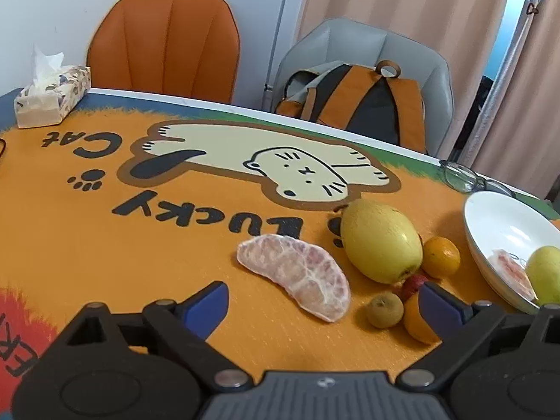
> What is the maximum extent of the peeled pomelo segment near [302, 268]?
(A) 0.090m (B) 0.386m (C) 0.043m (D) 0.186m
A
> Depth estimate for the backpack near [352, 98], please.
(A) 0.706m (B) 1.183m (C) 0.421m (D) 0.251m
A
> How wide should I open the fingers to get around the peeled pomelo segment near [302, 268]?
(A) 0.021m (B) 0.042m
B
